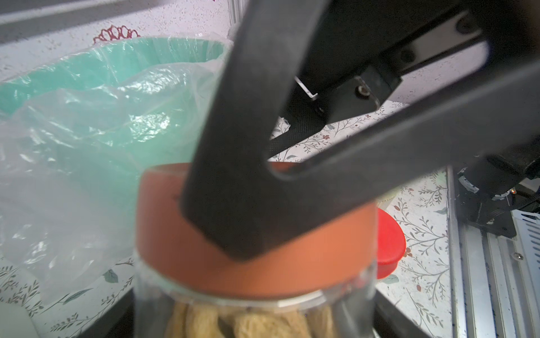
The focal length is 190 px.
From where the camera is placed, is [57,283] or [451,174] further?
[451,174]

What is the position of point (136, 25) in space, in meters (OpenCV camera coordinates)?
(-0.314, -0.347, 0.493)

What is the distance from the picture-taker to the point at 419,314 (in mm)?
264

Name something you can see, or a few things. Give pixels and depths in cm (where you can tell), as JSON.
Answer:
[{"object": "lid", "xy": [181, 249]}, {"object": "bin", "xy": [145, 52], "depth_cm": 27.9}]

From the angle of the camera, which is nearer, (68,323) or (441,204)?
(68,323)

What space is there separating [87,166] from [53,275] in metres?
0.107

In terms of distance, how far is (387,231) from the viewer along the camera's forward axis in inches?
8.18

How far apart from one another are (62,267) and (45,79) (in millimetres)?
199

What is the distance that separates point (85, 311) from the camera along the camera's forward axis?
279 mm

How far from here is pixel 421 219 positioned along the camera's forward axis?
0.351 m

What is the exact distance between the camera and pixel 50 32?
37.1 cm

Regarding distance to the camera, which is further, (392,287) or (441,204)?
(441,204)

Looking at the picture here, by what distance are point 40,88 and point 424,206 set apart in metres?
0.611

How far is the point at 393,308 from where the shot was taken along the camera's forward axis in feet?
0.221

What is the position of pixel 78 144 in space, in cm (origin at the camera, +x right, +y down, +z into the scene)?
(-10.5, -1.2, 11.2)

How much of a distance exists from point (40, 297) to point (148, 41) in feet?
1.338

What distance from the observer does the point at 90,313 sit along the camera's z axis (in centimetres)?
27.7

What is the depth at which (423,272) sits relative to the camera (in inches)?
11.67
